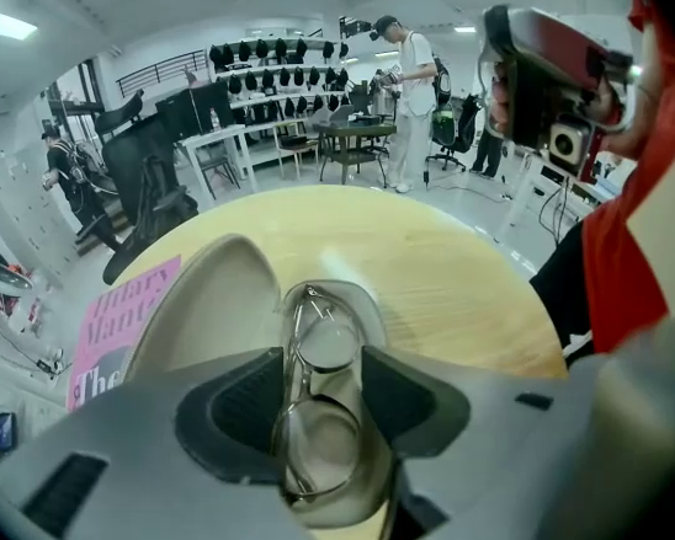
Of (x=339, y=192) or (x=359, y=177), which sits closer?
(x=339, y=192)

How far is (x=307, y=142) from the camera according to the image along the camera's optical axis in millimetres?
1884

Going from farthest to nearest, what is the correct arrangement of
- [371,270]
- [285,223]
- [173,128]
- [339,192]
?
[173,128] > [339,192] > [285,223] > [371,270]

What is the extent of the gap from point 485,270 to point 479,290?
0.04 metres

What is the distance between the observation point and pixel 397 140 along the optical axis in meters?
1.63

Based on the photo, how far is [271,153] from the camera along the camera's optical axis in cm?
242.9

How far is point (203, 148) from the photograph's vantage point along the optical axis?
2053mm

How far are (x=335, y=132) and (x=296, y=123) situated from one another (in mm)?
1404

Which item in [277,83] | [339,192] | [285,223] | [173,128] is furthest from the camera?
[277,83]

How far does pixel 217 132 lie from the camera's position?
4.168ft

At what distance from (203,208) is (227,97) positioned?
129.9 centimetres

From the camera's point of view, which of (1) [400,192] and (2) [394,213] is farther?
(1) [400,192]

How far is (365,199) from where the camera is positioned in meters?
0.32

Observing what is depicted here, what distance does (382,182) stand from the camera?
2071 mm

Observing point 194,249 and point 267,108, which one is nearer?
point 194,249

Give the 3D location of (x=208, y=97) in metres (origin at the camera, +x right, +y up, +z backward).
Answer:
(-1.180, 1.601, -1.064)

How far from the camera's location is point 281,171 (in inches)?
89.12

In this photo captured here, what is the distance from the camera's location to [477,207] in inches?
71.27

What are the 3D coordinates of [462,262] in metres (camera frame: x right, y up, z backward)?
(0.165, 0.007, -0.223)

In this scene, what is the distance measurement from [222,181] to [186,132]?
1344 mm

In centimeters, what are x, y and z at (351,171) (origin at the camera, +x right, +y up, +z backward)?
(20.7, 131.6, -228.4)

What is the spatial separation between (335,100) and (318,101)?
304 millimetres

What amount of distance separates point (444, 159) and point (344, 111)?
1927 millimetres
